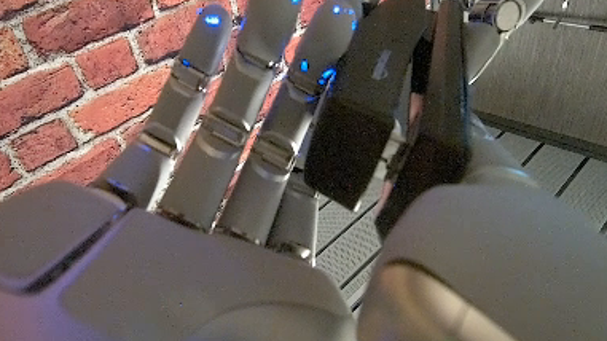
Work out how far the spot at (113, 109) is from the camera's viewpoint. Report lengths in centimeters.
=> Around 56.4 cm.
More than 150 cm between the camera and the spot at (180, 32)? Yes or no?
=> no
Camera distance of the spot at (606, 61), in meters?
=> Close to 1.629 m.
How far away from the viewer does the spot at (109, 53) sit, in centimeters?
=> 52.9 cm from the camera.
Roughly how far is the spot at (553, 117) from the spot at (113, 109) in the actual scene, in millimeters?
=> ~2056 mm
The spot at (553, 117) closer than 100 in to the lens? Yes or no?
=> yes
